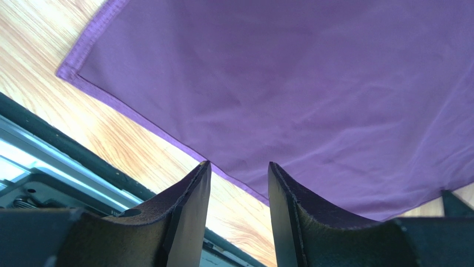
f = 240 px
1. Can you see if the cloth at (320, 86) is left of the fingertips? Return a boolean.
false
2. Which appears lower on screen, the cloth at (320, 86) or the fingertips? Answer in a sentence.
The fingertips are lower in the image.
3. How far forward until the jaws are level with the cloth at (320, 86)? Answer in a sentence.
Ignoring sideways offset, the cloth at (320, 86) is ahead of the fingertips along the approach axis by 3.2 inches.
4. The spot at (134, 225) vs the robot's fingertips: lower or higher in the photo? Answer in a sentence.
In the photo, the spot at (134, 225) appears lower than the robot's fingertips.
